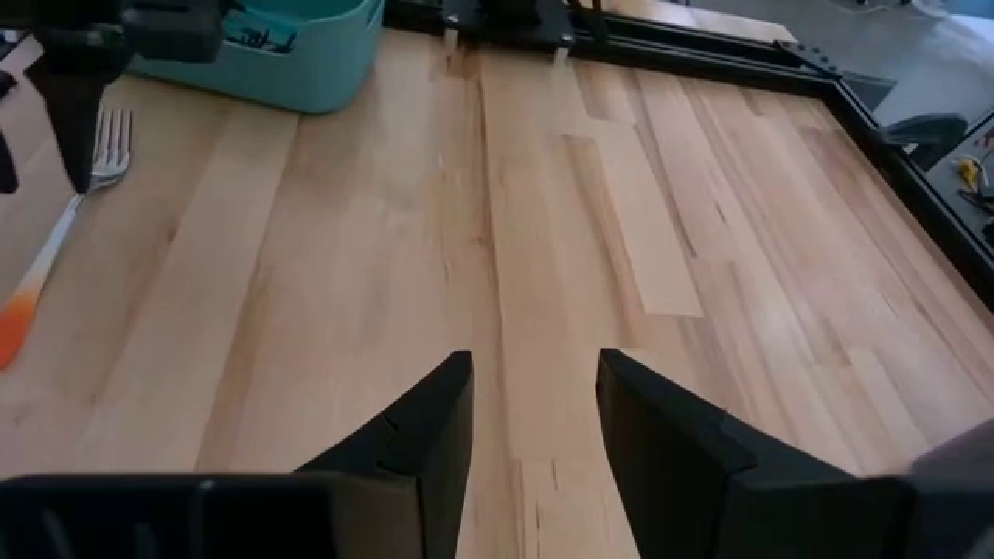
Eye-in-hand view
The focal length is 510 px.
Pushing the teal bin near [291, 64] from its right side in the image, would it travel toward the edge or the middle of the photo?
the edge
Does the fork near [112, 146] come after or before the image centre in a right-to-left scan?
after
